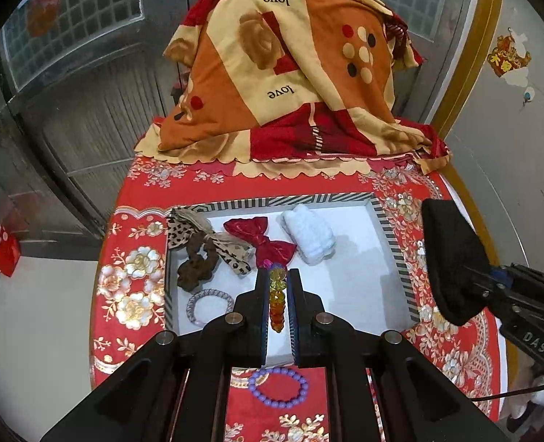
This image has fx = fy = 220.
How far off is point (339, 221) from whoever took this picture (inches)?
14.1

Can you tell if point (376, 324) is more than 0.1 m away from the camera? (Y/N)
Y

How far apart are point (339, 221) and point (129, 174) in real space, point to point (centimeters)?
41.3

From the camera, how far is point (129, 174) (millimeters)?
381

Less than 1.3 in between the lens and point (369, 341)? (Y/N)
N

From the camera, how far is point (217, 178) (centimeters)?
39.8

